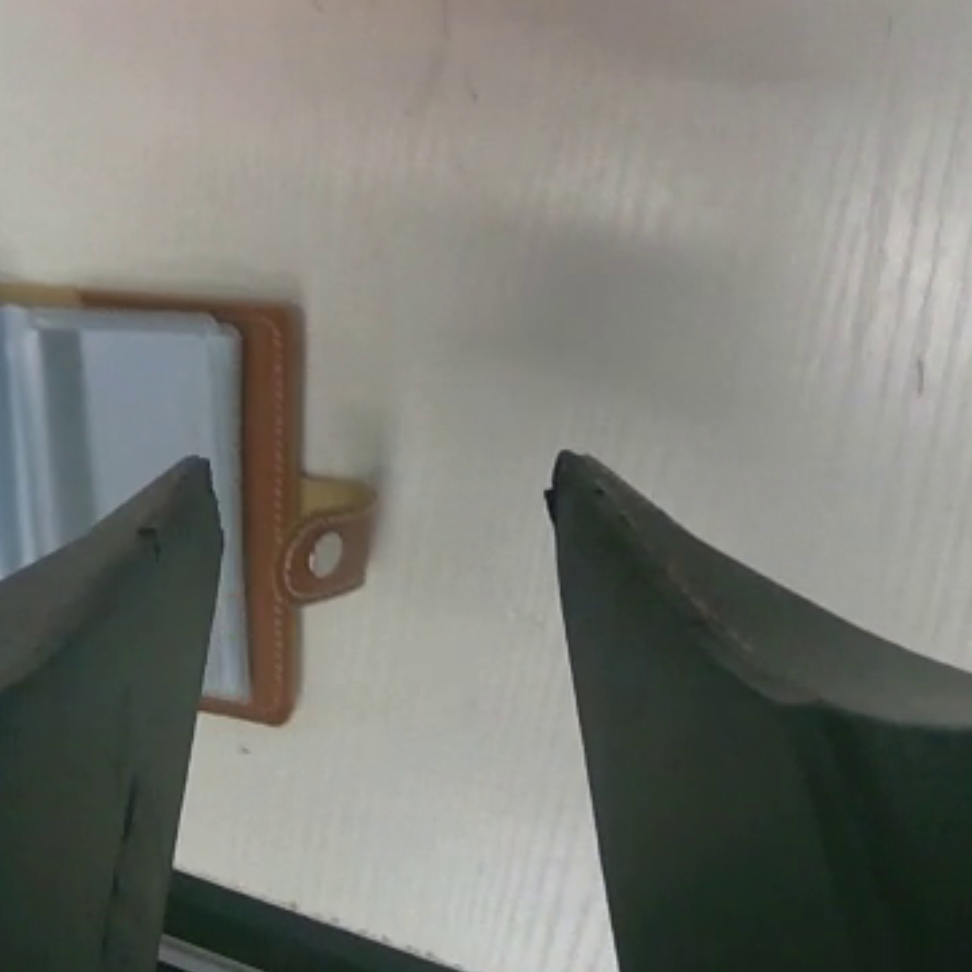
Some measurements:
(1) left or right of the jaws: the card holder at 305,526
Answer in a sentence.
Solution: Measured against the claw, the card holder at 305,526 lies left.
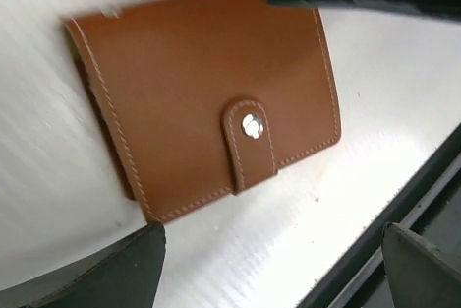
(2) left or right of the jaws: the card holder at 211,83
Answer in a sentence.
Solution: Measured against the claw, the card holder at 211,83 lies left.
